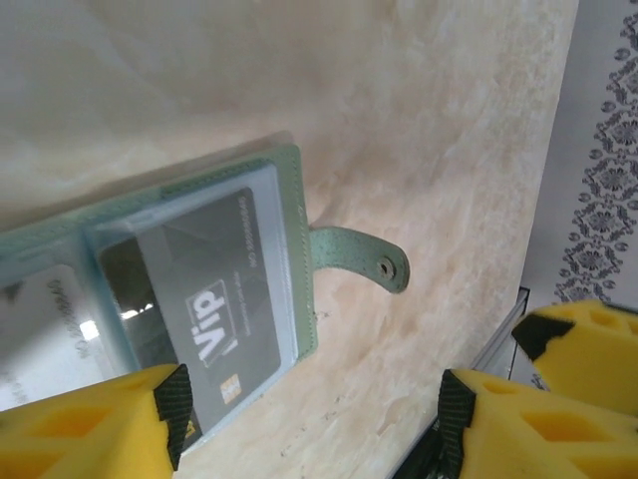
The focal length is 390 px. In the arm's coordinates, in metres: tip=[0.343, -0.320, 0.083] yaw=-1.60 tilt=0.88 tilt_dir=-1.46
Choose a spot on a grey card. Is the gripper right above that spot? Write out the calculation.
Grey card: at (202, 254)
Spot straight below the gripper: (181, 308)
Error right in the image ≈ 0.010 m
Error up in the image ≈ 0.015 m
Image right, in the arm's axes = (cos(yaw), sin(yaw)) = (cos(-1.60), sin(-1.60)) = (-0.029, -1.000)
Image up, in the arm's axes = (-sin(yaw), cos(yaw)) = (1.000, -0.029)
Move = error right × image right + error up × image up = 0.010 × (-0.029, -1.000) + 0.015 × (1.000, -0.029) = (0.015, -0.010) m
New position = tip + move = (0.343, -0.320) + (0.015, -0.010) = (0.358, -0.330) m
Length of the move = √(0.015² + (-0.010)²) = 0.018 m
Lined up (within 0.02 m)? 0.018 < 0.02, so yes
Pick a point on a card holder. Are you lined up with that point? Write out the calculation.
Card holder: at (189, 269)
Spot straight below the gripper: (181, 308)
Error right in the image ≈ 0.005 m
Error up in the image ≈ 0.012 m
Image right, in the arm's axes = (cos(yaw), sin(yaw)) = (cos(-1.60), sin(-1.60)) = (-0.029, -1.000)
Image up, in the arm's axes = (-sin(yaw), cos(yaw)) = (1.000, -0.029)
Move = error right × image right + error up × image up = 0.005 × (-0.029, -1.000) + 0.012 × (1.000, -0.029) = (0.012, -0.005) m
New position = tip + move = (0.343, -0.320) + (0.012, -0.005) = (0.355, -0.325) m
Length of the move = √(0.012² + (-0.005)²) = 0.013 m
Lined up (within 0.02 m)? 0.013 < 0.02, so yes
